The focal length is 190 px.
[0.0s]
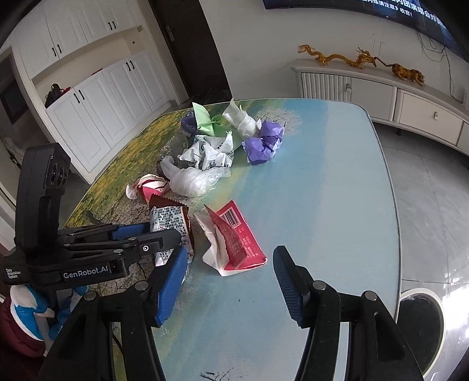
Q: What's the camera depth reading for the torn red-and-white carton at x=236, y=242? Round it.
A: 0.14m
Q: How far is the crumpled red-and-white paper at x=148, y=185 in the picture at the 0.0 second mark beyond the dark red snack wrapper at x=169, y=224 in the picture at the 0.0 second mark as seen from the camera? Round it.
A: 0.06m
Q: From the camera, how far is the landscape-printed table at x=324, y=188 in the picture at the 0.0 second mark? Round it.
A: 0.19m
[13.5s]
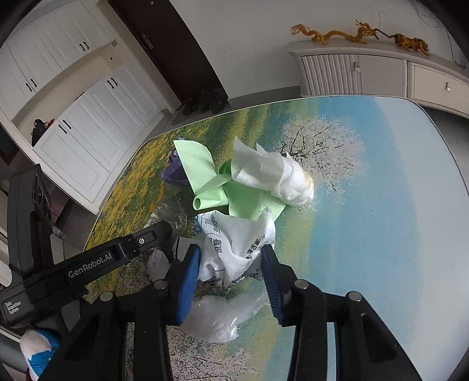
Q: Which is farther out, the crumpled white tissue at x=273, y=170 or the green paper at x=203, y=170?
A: The green paper
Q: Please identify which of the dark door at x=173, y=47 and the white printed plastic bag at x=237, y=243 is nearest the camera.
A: The white printed plastic bag
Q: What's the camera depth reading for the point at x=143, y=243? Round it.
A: 0.14m
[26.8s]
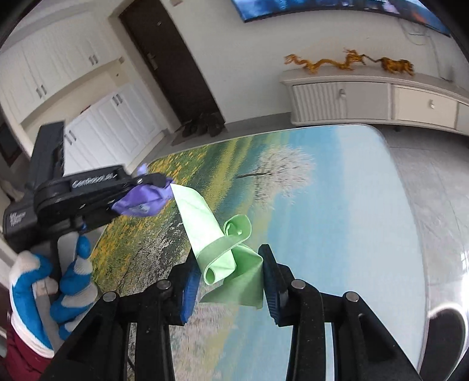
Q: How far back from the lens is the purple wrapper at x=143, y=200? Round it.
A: 0.15m
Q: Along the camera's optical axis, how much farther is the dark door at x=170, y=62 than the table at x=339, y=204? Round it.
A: 1.52m
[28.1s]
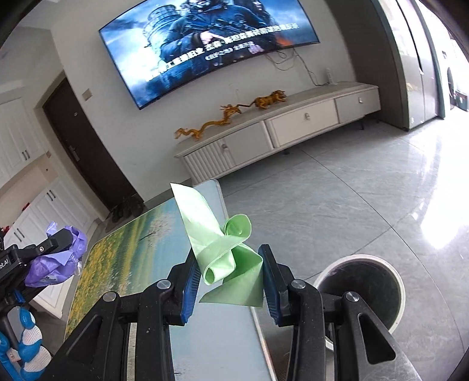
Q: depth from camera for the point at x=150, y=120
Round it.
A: 1.27m
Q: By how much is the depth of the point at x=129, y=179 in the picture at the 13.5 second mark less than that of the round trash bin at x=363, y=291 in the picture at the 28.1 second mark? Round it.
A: 0.06m
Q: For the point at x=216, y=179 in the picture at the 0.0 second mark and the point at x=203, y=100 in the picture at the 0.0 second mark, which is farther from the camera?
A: The point at x=203, y=100 in the picture at the 0.0 second mark
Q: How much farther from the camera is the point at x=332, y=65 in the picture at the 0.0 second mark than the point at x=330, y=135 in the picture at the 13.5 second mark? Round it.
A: 0.61m
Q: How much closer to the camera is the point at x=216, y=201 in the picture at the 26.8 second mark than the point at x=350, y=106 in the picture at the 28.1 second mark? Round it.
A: 0.90m
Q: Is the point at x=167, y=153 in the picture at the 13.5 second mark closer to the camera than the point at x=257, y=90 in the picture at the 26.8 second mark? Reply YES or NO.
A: YES
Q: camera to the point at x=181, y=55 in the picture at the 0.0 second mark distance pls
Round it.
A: 1.83m
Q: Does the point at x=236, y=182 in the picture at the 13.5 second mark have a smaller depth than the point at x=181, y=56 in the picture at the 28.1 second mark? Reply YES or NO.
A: YES
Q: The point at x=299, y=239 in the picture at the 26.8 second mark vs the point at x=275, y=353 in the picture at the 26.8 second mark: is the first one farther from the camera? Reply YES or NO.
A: YES
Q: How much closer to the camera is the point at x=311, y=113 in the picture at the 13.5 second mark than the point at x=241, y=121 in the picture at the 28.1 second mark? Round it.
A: 0.98m
